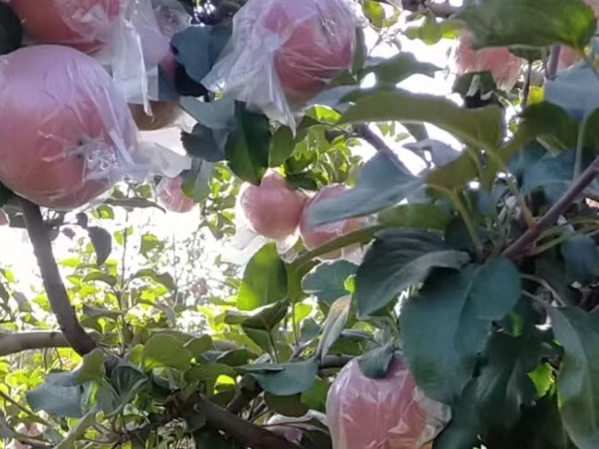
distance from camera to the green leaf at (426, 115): 31.5 in.
